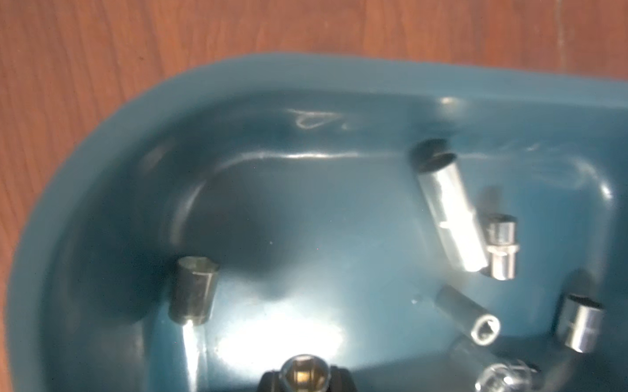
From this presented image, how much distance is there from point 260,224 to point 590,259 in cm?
18.8

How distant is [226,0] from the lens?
0.11 meters

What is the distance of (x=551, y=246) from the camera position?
162 mm

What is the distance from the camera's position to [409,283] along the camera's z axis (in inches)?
5.67

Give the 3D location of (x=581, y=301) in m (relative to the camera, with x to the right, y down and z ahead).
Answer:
(0.147, 0.055, 0.163)

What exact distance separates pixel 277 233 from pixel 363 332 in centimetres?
6.5

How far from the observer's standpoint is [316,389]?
7.7 centimetres

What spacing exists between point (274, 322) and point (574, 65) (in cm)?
18.0

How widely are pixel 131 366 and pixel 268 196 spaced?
6.9 cm

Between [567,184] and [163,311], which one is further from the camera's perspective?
[567,184]

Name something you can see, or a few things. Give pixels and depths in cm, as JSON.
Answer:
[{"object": "teal storage box", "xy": [82, 177], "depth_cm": 4.7}, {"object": "small chrome socket", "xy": [305, 390], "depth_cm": 7.7}]

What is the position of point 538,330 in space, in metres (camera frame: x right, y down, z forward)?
(0.130, 0.073, 0.171)

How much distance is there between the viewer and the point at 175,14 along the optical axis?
103mm

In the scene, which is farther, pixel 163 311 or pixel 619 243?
pixel 619 243

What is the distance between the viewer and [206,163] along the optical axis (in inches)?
4.26

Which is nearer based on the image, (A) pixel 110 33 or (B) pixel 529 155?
(A) pixel 110 33

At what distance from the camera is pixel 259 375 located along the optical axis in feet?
0.43

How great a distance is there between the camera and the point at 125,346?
0.279 ft
